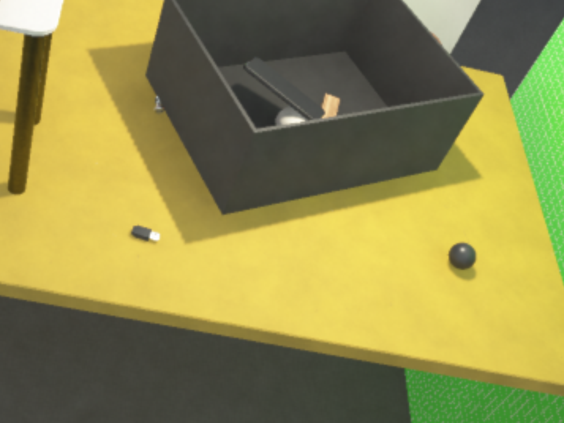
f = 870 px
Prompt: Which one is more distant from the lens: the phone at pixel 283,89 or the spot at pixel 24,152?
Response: The phone at pixel 283,89.

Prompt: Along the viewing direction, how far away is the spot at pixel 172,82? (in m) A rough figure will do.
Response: 1.3 m.

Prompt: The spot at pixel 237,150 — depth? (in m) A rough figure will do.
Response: 1.2 m.

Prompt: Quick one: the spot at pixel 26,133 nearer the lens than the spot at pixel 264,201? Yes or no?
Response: Yes.

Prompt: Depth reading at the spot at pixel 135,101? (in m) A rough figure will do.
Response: 1.3 m.

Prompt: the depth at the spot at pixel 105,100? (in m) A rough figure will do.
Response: 1.3 m.

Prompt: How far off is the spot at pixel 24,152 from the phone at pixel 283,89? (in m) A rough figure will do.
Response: 0.4 m.

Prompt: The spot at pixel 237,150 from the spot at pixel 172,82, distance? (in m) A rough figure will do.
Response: 0.2 m.

